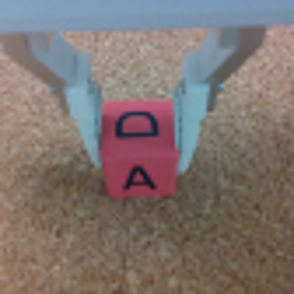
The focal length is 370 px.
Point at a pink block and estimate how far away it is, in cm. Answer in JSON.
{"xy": [141, 155], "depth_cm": 16.6}
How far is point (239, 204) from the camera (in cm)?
18.8
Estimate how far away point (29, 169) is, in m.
0.20
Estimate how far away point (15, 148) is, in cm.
21.0
